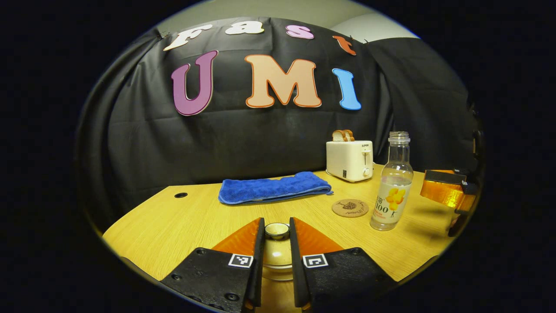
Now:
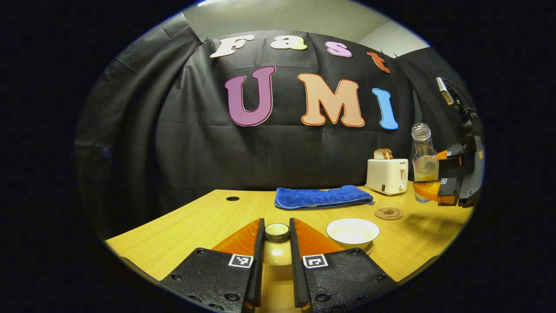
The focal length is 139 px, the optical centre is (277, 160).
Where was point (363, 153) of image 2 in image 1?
[320, 135]
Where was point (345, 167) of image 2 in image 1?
[301, 151]
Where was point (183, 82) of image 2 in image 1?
[134, 79]
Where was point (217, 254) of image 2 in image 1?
on the gripper
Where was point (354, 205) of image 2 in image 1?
[308, 197]
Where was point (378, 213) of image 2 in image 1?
[337, 208]
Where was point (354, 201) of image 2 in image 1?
[307, 192]
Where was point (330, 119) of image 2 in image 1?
[280, 100]
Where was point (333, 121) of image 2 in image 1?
[284, 102]
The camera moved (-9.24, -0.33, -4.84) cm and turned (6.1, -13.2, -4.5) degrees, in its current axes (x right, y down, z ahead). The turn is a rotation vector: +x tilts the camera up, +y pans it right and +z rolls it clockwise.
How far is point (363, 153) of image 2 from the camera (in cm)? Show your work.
Match in image 1: (320, 135)
Lens distortion: too large to triangulate
Estimated depth ≈ 61.2 cm
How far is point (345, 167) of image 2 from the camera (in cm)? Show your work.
Match in image 1: (301, 151)
Lens distortion: too large to triangulate
Estimated depth ≈ 62.8 cm
